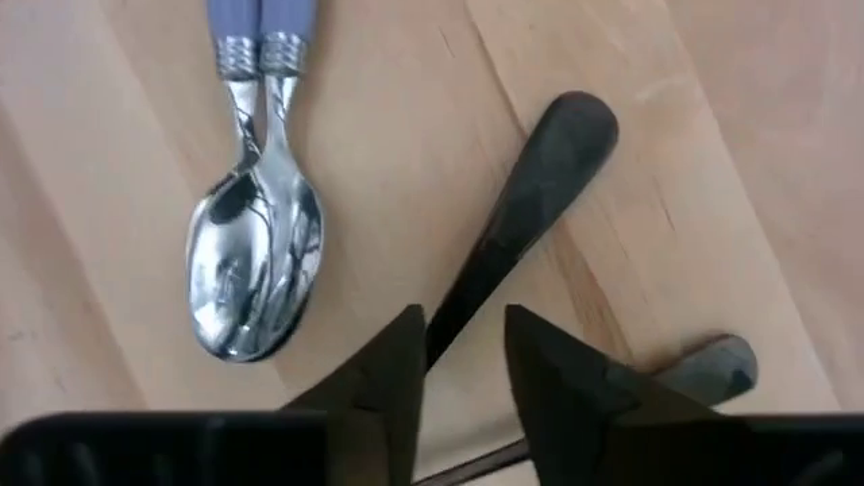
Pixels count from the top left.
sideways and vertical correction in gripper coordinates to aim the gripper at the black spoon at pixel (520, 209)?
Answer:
0.4 in to the right, 1.0 in up
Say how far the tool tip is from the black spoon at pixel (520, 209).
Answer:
1.2 in
